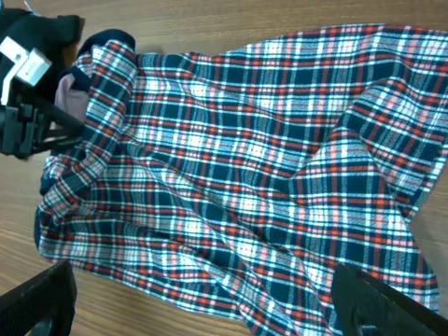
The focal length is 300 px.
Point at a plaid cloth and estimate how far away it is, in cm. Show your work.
Position in the image: (245, 177)
Endpoints: (84, 134), (426, 197)
Span in pixels = √((426 − 84)² + (197 − 134)²) = 348 px
Real span ≈ 42.3 cm
Distance from the camera = focal length × real span ÷ span in pixels = 300 × 42.3 ÷ 348 = 36.5 cm
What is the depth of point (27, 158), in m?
0.546
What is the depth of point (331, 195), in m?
0.343
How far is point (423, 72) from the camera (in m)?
0.330
